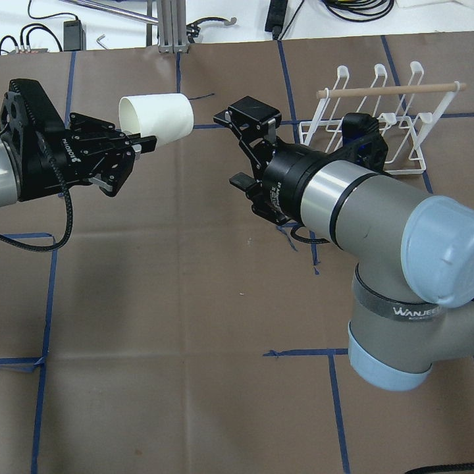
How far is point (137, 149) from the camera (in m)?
0.560
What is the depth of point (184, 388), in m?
0.766
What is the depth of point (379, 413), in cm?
73.7
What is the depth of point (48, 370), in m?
0.789
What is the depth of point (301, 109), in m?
0.987
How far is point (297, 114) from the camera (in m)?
0.985
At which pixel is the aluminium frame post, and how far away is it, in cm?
(172, 14), 97.0 cm
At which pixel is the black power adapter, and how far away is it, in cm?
(74, 34), 120.8 cm
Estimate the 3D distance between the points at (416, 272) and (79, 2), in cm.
119.3
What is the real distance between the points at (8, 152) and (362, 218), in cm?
35.0
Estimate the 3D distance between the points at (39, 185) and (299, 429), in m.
0.553
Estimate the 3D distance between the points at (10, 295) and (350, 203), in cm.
65.9
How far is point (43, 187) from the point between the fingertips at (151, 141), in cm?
16.3
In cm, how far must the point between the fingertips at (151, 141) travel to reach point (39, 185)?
16.7
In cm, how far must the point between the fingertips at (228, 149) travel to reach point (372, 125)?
17.9
